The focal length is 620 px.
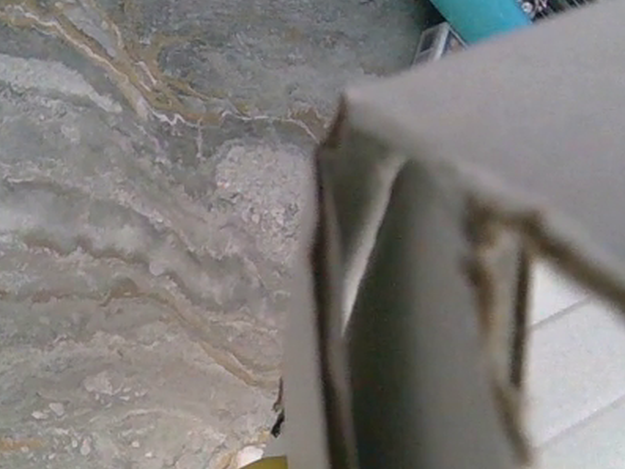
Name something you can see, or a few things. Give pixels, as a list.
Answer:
- cardboard panel (446, 359)

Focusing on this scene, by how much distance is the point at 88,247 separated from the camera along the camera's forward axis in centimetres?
21.1

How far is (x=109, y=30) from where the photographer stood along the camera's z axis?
0.737 feet

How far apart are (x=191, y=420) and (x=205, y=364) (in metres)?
0.022

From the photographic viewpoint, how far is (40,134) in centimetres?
20.4

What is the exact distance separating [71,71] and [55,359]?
0.099 metres

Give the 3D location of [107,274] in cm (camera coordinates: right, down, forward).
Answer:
(-7.2, 1.4, 21.4)

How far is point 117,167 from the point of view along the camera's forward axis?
221 millimetres

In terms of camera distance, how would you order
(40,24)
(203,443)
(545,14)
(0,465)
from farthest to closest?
(545,14) → (203,443) → (40,24) → (0,465)

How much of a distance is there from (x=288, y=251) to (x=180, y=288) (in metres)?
0.057

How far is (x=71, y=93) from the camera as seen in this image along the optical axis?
0.213 m

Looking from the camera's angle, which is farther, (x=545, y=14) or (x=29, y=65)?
(x=545, y=14)

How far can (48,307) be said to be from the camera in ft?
0.654

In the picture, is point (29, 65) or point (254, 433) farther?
point (254, 433)

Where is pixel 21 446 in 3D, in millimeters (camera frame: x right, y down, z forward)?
(-92, 67, 189)

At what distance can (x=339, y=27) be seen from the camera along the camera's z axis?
307 millimetres

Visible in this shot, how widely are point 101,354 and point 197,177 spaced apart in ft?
0.254

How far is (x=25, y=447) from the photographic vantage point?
189 mm
